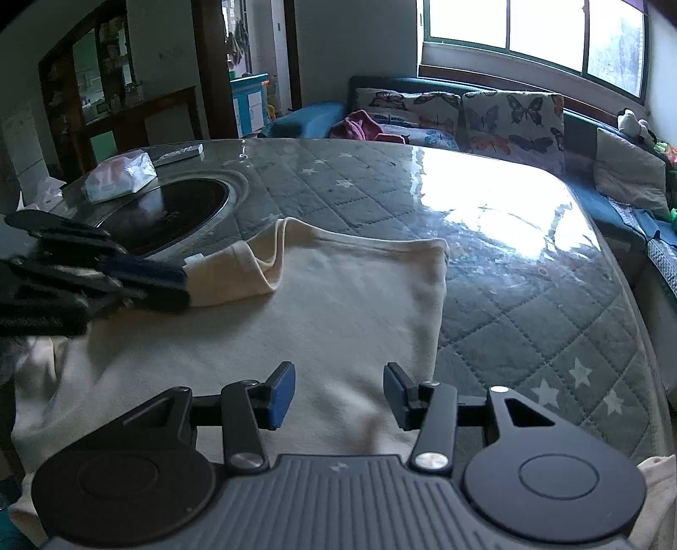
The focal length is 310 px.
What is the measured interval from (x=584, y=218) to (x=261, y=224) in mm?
434

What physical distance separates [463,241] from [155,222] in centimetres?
38.0

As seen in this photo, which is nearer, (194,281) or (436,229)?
(194,281)

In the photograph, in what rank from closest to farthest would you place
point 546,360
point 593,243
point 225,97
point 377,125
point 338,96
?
point 546,360
point 593,243
point 377,125
point 338,96
point 225,97

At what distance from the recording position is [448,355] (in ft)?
0.644

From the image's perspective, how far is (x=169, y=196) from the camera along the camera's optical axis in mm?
426

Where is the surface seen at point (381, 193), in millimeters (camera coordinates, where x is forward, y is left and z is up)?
(372, -52, 125)

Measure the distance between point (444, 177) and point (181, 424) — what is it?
17.38 inches

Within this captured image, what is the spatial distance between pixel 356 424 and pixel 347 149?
0.475 meters

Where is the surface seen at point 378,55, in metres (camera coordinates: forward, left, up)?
(1.491, -0.236, 1.446)

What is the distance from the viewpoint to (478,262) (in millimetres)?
267

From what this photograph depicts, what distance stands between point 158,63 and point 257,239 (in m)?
2.828

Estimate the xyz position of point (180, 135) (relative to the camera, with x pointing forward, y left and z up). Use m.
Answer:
(2.169, 1.351, 1.344)

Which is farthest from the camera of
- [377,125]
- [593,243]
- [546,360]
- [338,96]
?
[338,96]

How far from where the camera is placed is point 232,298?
0.764 feet

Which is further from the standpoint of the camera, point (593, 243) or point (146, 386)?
point (593, 243)

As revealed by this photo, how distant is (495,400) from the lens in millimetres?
82

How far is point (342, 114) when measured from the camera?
1.576m

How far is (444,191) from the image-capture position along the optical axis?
377 mm

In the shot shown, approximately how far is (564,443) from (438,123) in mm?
1784

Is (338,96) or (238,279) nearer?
(238,279)

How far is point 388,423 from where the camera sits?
6.28 inches

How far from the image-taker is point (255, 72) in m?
3.291
